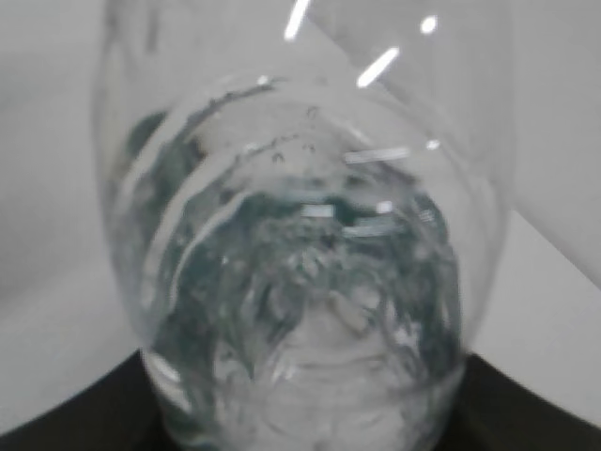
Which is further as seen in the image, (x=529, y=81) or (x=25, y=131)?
(x=529, y=81)

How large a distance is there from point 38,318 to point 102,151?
0.110 m

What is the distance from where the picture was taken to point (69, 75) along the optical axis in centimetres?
30.6

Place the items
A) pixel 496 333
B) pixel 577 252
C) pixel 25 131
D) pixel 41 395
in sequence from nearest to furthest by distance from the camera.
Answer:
pixel 41 395 < pixel 25 131 < pixel 496 333 < pixel 577 252

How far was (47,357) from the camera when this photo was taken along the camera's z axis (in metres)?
0.210

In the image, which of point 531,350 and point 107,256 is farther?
point 531,350

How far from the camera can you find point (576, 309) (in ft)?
1.518

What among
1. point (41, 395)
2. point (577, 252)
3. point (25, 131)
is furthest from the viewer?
point (577, 252)

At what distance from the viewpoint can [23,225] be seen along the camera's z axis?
23.7cm

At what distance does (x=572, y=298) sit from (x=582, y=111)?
7.32 inches

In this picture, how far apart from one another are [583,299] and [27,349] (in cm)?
49.6

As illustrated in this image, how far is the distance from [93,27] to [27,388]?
25.4cm

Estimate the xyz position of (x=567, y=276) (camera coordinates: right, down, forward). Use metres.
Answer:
(0.279, 0.072, 0.489)

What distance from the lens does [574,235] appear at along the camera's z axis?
1.579 feet

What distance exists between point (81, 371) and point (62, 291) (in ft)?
0.134

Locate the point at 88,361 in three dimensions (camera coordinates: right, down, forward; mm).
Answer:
(-100, 71, 217)

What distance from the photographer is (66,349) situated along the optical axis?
216 millimetres

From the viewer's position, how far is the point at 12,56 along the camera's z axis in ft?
0.952

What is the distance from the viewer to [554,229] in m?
0.490

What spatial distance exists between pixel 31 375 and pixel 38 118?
15.1 centimetres

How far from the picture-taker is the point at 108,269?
24.7 cm

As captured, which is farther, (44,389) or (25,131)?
(25,131)

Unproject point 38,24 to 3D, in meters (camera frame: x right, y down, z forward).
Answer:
(-0.179, -0.124, 0.314)
